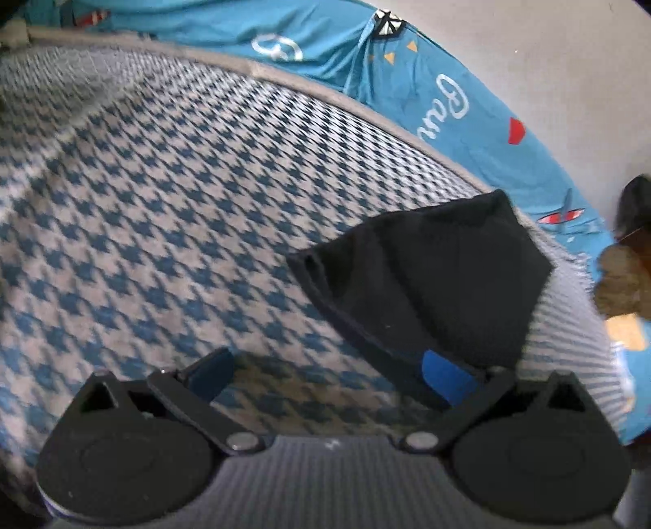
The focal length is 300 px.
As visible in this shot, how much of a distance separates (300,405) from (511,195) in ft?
2.029

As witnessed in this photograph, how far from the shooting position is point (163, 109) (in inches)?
8.89

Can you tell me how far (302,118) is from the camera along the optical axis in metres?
0.318

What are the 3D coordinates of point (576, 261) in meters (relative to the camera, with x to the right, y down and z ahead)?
(0.754, -0.060, 0.714)

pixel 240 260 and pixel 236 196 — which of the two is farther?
pixel 236 196

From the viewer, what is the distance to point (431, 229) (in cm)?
29.7

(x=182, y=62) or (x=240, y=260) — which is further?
(x=182, y=62)

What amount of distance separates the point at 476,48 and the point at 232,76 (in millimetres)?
447

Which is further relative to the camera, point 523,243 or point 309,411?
point 523,243

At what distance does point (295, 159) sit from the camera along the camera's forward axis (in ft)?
0.886

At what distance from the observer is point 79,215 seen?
5.55 inches

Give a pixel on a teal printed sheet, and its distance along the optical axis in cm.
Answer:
(325, 36), 33.0 cm

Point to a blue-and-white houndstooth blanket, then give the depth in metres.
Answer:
[171,212], 0.181 metres

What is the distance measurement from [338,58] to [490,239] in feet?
1.088

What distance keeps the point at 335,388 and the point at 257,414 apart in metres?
0.049

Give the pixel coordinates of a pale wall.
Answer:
(549, 61)

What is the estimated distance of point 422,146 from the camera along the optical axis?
44.6 centimetres

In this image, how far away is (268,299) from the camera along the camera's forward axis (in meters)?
0.185

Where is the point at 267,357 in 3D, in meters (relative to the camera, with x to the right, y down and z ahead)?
(-0.036, 0.043, 0.163)

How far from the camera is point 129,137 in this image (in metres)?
0.192
